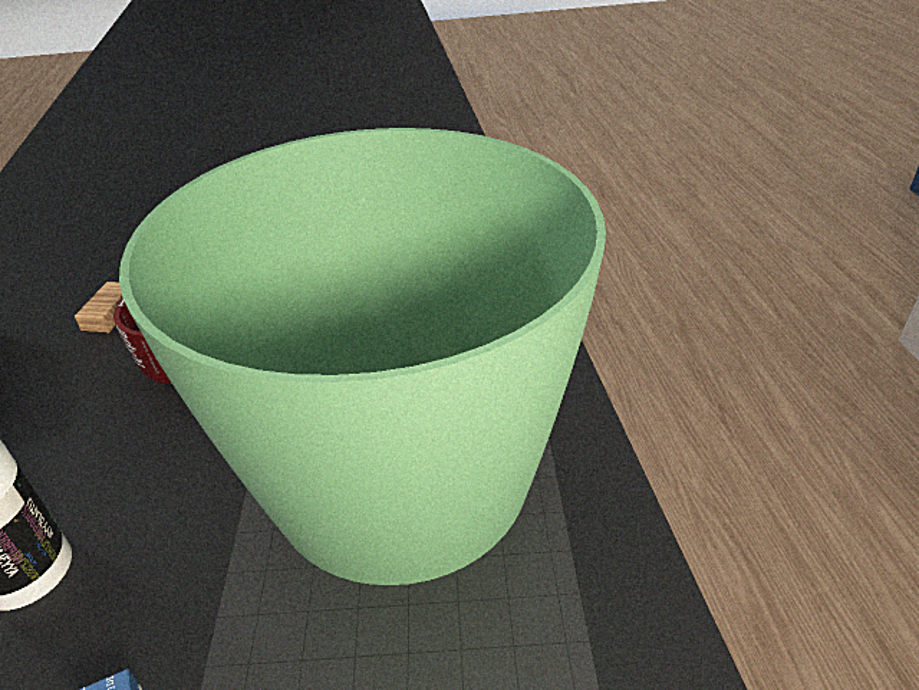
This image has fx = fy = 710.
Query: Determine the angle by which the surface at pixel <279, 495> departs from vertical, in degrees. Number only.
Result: 10
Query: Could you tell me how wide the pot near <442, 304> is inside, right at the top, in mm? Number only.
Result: 237
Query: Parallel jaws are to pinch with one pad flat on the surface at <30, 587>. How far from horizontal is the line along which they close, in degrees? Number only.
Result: 1
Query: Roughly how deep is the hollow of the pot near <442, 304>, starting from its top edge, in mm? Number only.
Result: 190
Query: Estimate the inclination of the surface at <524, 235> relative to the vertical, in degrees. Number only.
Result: 8
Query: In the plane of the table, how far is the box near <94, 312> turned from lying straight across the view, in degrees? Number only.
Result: 81
